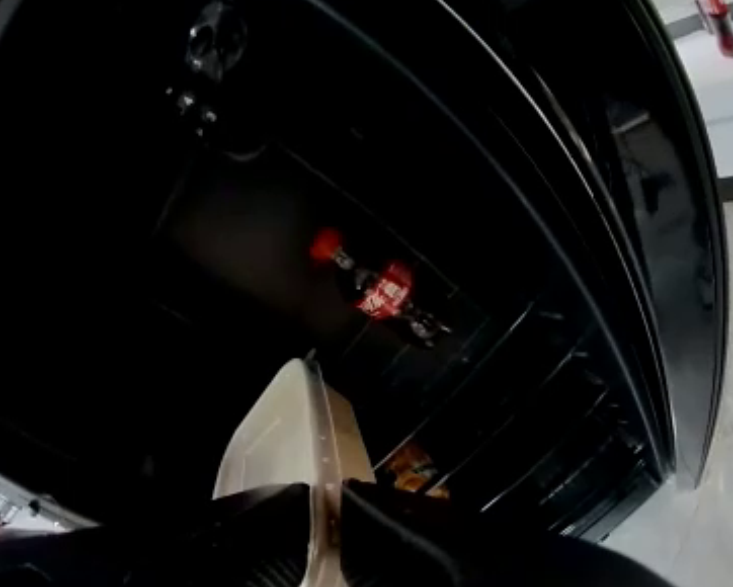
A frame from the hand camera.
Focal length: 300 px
Determine whether the point at (243, 252) or the point at (578, 349) is closer to the camera.
the point at (578, 349)
Where along the depth axis is the point at (414, 464), counting from the camera? Roughly is fine.
367 mm
which one closer to camera, the point at (416, 254) or the point at (179, 211)?
the point at (179, 211)
Report the depth value at the point at (314, 231). Roughly is fine.
437 mm
